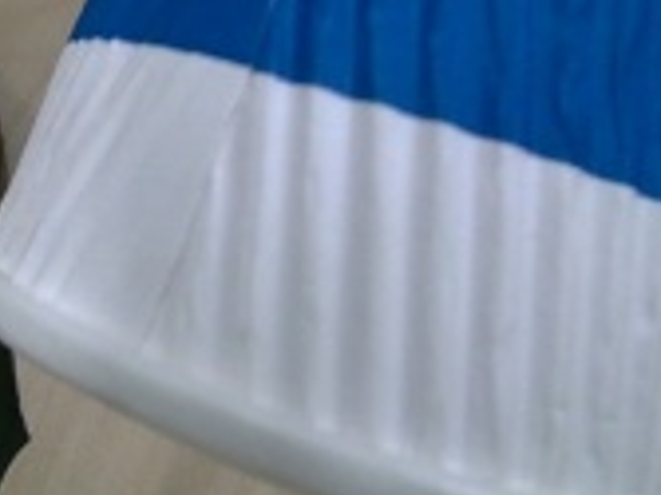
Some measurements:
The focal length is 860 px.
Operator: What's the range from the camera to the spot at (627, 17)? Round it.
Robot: approximately 6 centimeters
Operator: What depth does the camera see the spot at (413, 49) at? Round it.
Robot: approximately 6 centimeters
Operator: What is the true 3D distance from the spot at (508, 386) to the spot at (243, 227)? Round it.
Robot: approximately 2 centimeters
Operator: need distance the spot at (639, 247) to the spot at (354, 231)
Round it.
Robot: approximately 2 centimeters
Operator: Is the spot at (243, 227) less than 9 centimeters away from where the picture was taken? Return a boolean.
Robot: true
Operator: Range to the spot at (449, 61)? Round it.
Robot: approximately 6 centimeters
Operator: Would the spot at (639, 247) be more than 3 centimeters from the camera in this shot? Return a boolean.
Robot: true
